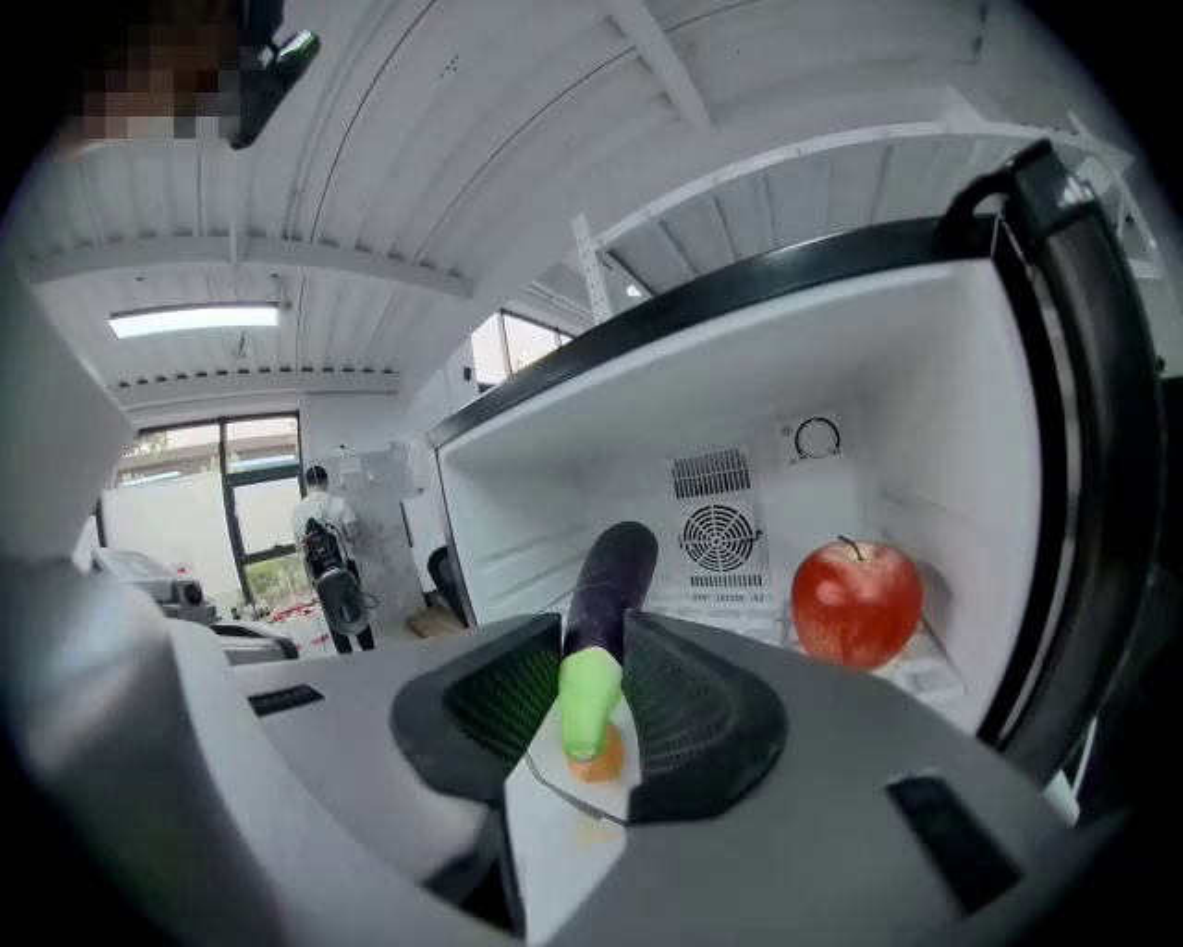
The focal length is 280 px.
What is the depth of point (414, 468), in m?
2.846
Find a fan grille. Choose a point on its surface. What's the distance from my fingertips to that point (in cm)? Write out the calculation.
Where the fingertips would meet: at (575, 606), depth ≈ 10.7 cm
Fan grille: at (721, 537), depth ≈ 29.4 cm
Forward = object depth - fingertip depth = 29.4 - 10.7 = 18.7 cm
Right of the fingertips ≈ 15.2 cm
Down from the fingertips ≈ 1.8 cm
Straight-line distance = sqrt(forward^2 + right^2 + down^2) = sqrt(18.7^2 + 15.2^2 + 1.8^2) = 24.2 cm
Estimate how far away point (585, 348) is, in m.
0.138
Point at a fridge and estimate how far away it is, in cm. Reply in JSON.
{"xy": [827, 383], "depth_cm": 17.0}
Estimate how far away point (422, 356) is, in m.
2.615
